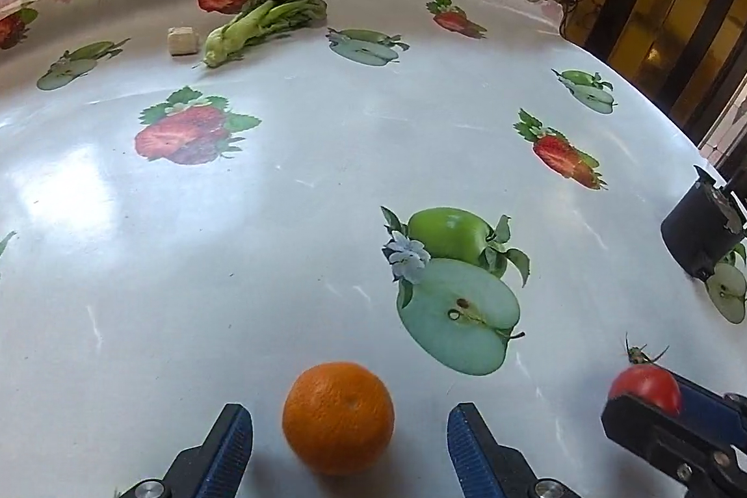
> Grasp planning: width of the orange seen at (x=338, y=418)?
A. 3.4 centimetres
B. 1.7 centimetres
A.
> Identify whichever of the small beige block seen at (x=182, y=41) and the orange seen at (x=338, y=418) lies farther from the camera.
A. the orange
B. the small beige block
B.
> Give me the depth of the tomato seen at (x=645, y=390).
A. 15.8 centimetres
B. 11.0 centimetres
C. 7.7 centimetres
B.
